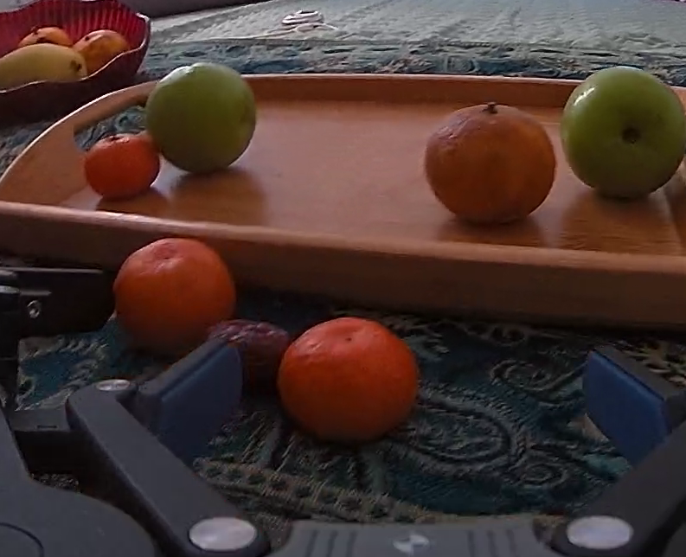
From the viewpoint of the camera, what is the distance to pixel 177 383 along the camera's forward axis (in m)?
0.108

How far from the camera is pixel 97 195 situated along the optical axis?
1.059ft

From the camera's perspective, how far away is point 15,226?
10.47 inches

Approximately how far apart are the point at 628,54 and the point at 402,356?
533 mm

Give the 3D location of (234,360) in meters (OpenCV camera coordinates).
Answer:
(-0.022, 0.017, 0.129)

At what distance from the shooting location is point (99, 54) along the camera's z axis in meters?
0.571

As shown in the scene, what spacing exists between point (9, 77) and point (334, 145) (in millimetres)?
357

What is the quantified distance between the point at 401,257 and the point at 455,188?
55 mm

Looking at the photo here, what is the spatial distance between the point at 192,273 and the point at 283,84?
0.950 feet

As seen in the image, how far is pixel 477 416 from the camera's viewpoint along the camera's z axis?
17.0 cm

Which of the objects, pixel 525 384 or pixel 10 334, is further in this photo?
pixel 525 384

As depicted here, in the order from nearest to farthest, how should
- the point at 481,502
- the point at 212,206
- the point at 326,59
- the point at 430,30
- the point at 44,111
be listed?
the point at 481,502, the point at 212,206, the point at 44,111, the point at 326,59, the point at 430,30

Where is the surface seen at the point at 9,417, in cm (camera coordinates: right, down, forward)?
(-5.1, 2.2, 8.7)

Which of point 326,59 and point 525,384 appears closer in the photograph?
point 525,384

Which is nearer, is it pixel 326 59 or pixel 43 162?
pixel 43 162

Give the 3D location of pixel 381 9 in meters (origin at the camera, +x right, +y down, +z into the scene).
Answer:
(0.061, -0.458, 1.038)

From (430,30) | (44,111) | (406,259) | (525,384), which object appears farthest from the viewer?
(430,30)

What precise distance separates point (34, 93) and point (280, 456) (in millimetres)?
467

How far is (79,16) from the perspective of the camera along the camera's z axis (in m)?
0.654

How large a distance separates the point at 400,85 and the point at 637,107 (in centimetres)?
21.8

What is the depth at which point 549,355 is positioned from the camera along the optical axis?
18.9 cm

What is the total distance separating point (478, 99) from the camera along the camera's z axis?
0.409m

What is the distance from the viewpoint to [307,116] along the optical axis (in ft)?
1.365
